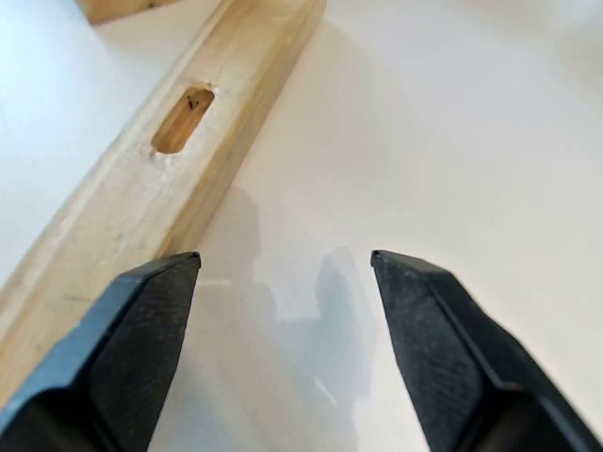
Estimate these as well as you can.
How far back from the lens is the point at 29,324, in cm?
Measured from the camera, the point at 29,324 is 8.4 centimetres away.
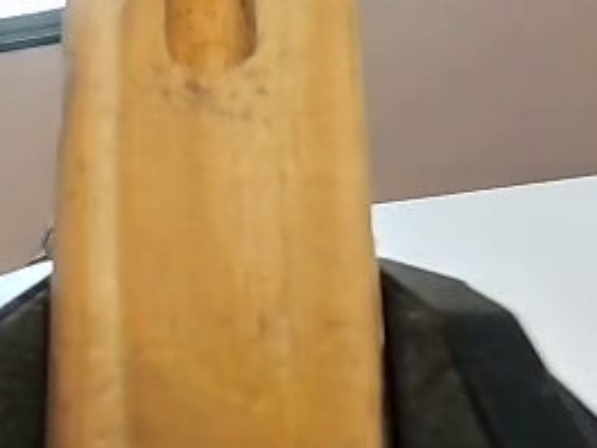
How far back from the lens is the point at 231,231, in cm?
Measured from the camera, the point at 231,231 is 7.9 centimetres away.
